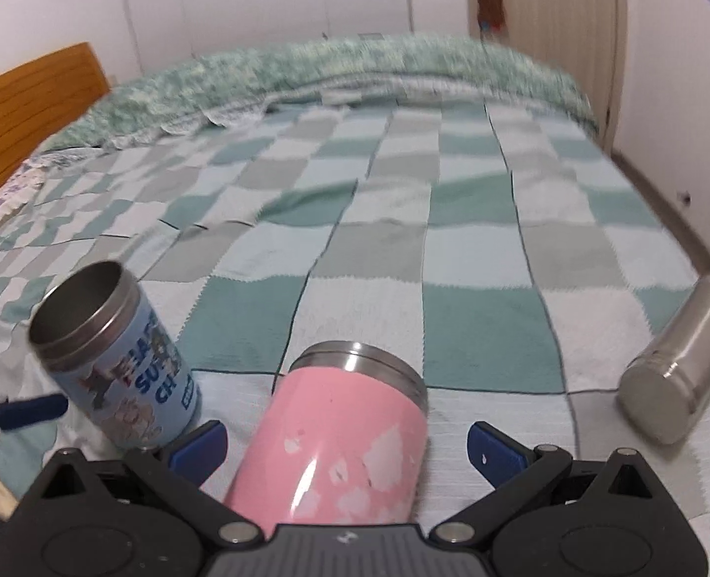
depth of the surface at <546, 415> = 20.0 cm
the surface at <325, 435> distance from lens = 13.3 cm
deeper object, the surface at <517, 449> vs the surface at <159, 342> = the surface at <159, 342>
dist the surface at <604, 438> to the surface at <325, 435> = 18.0 cm
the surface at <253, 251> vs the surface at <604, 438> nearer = the surface at <604, 438>
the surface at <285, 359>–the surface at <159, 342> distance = 9.2 cm
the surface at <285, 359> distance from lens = 25.3 cm
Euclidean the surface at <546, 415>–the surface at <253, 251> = 30.0 cm
